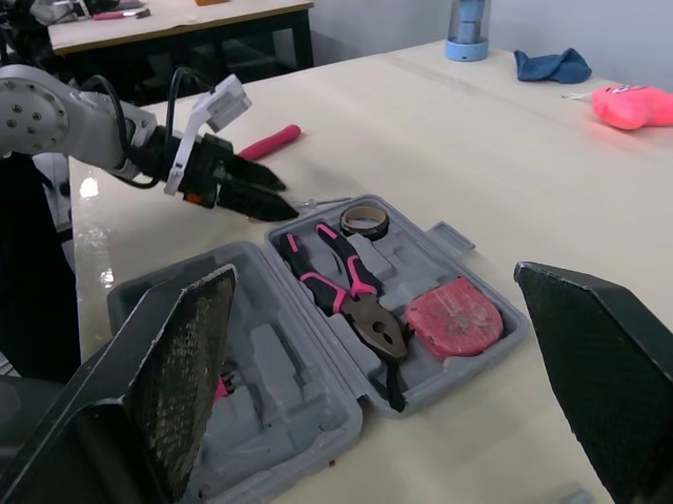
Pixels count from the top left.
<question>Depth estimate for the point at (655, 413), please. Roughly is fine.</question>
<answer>2 in.</answer>
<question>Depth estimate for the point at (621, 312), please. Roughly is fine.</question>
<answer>3 in.</answer>
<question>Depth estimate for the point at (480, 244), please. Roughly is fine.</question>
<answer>14 in.</answer>
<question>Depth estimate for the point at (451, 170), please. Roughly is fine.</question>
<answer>18 in.</answer>
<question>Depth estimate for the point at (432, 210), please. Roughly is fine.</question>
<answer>16 in.</answer>
